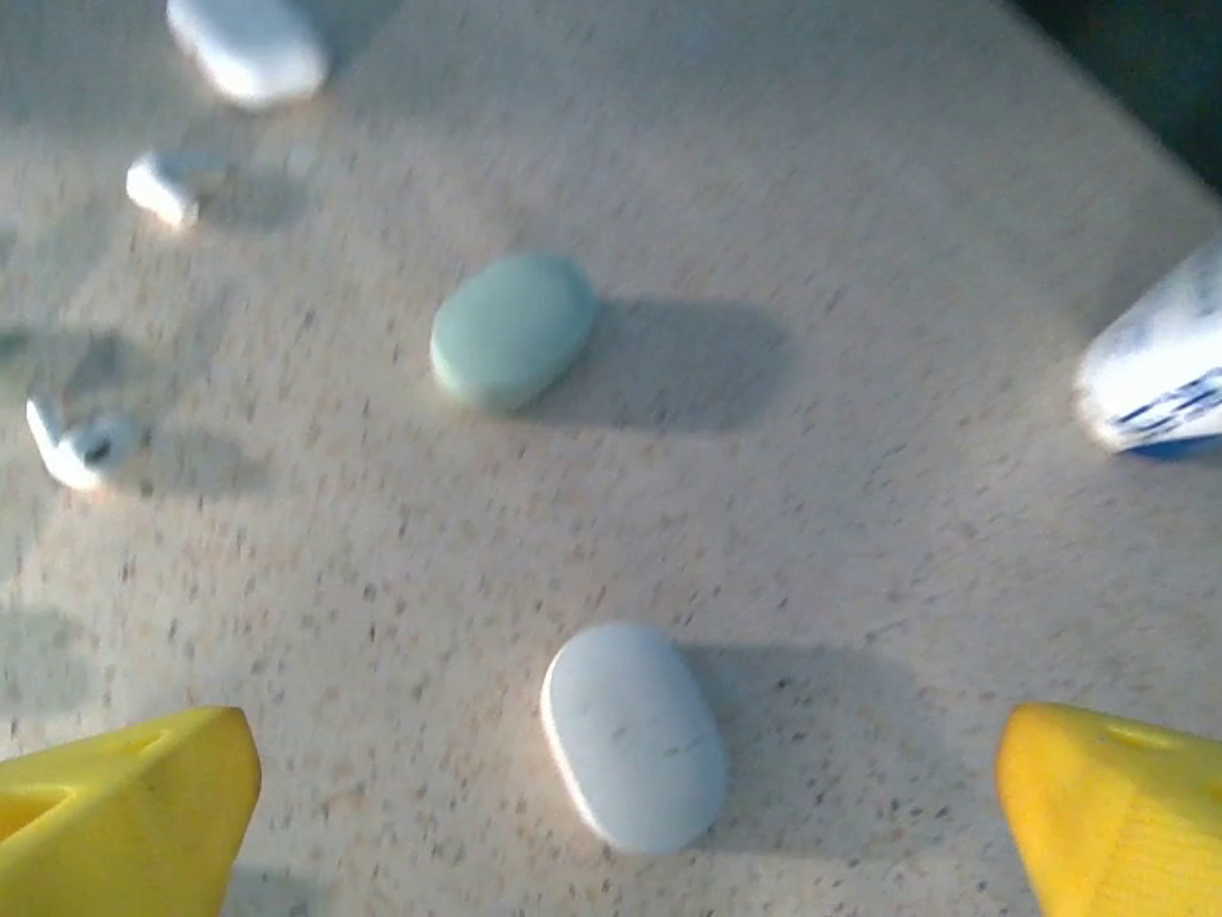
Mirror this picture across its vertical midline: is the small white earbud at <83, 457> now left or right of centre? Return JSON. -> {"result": "right"}
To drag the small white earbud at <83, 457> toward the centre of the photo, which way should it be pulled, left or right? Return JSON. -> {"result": "right"}
